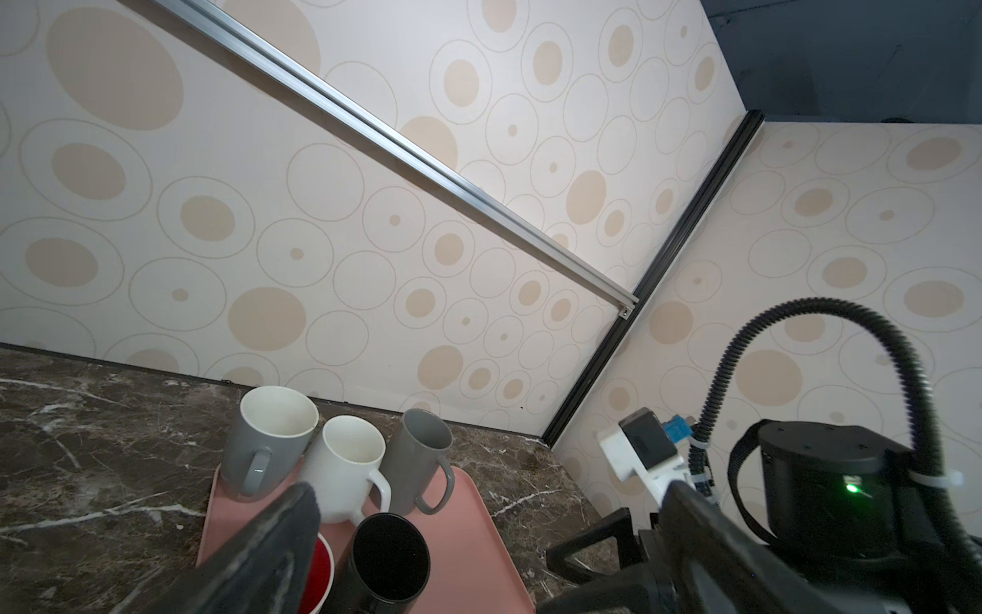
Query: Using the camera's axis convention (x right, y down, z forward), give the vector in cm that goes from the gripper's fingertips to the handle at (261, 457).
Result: (-22.2, 8.8, 24.4)
